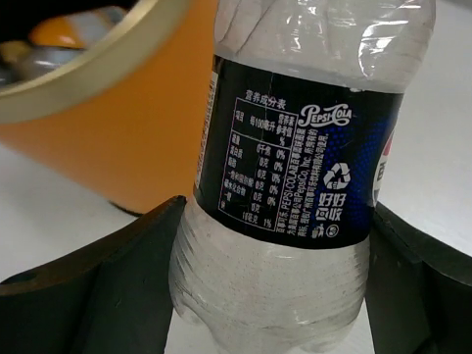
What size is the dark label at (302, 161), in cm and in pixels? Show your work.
Real span ≈ 4.8 cm
Edge pixels: (203, 141), (380, 177)
Span in pixels = √((380 - 203)² + (177 - 141)²) = 181 px
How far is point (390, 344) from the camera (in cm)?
9.8
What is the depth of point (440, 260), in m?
0.08
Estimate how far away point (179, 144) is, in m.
0.32
